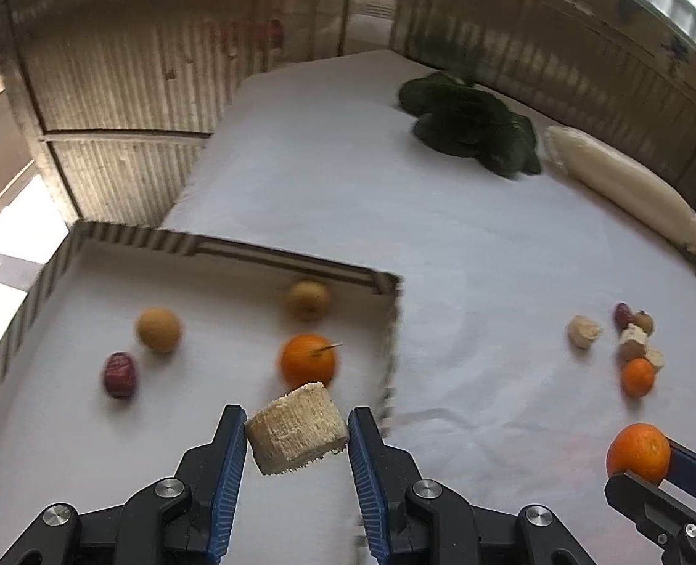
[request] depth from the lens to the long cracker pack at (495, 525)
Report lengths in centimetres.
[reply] I can't answer that: there isn't a long cracker pack in the photo.
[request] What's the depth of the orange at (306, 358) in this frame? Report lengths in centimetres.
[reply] The depth is 18.6cm.
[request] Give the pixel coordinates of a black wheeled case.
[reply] I can't spot any black wheeled case.
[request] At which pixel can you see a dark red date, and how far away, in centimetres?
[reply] (119, 374), 17.5cm
